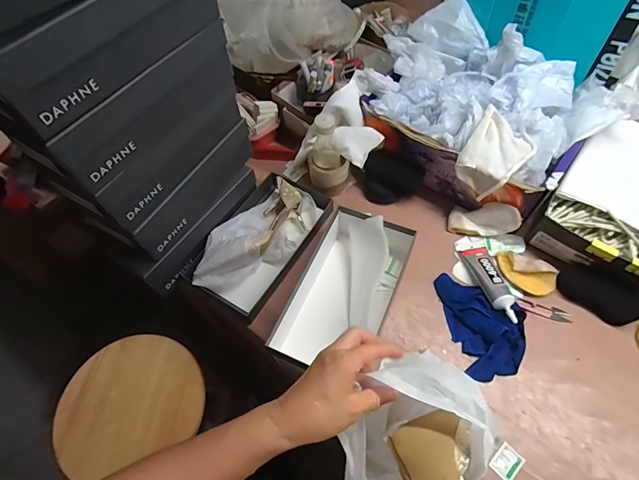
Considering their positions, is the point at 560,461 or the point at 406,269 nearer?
the point at 560,461

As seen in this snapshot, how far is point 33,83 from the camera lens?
400mm

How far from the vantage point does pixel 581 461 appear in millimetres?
550

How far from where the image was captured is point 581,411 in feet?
1.926

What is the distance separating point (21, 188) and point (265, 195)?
0.567 meters

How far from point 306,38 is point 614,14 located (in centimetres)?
60.4

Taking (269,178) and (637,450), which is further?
(269,178)

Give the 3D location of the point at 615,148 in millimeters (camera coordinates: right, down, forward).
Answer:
(625, -192, 786)

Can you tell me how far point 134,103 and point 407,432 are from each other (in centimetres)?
50.2

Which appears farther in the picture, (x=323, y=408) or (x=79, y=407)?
(x=79, y=407)

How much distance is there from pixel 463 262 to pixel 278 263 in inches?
14.14

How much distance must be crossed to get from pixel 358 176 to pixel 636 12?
21.89 inches

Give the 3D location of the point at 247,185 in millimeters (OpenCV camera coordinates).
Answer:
(-154, -116, 794)

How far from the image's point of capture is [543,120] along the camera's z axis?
2.355 feet

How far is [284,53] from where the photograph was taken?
35.66 inches

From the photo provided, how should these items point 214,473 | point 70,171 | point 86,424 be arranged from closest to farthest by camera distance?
point 214,473 → point 70,171 → point 86,424

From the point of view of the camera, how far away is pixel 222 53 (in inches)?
22.35

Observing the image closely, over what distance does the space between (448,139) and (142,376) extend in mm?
751

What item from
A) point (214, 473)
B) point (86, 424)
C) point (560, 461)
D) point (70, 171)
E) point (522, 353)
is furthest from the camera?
point (86, 424)

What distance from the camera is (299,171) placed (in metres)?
0.866

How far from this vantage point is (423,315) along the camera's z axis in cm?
67.9

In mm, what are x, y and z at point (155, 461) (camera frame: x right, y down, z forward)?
(-142, 191, 321)

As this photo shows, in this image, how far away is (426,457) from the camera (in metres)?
0.332
